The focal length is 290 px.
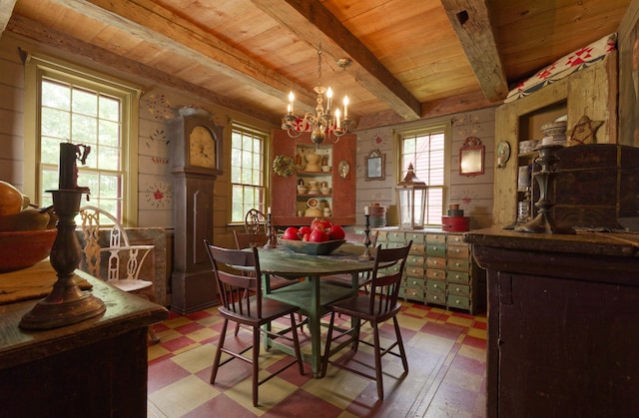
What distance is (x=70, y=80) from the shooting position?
2803 millimetres

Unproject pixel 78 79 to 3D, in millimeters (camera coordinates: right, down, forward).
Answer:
(-2322, -1250, 2828)

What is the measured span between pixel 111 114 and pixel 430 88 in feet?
12.1

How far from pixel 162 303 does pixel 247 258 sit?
2.26 m

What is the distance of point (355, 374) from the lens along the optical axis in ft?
7.18

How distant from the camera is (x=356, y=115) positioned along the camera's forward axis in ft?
15.6

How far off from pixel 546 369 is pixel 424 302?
305cm

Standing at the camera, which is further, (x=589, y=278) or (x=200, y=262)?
(x=200, y=262)

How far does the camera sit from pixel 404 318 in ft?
10.8

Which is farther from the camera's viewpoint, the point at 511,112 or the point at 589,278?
the point at 511,112

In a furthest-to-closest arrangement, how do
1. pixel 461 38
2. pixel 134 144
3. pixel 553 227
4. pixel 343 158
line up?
pixel 343 158 > pixel 134 144 > pixel 461 38 > pixel 553 227

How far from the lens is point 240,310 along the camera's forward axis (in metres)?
2.00

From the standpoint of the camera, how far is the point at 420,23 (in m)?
2.35

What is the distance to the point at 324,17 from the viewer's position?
215 centimetres

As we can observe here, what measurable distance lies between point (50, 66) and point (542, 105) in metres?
4.65

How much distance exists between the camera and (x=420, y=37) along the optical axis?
255cm

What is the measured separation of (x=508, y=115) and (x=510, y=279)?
10.7ft

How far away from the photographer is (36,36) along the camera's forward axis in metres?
2.50

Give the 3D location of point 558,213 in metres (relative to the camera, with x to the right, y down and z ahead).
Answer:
(1.03, 0.02, 1.26)

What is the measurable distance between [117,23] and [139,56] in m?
0.93

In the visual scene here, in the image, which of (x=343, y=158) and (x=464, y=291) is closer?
(x=464, y=291)

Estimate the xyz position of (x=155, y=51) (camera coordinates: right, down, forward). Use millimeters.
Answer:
(-1629, -1564, 2912)

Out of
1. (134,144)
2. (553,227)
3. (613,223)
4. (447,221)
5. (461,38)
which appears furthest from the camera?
(447,221)
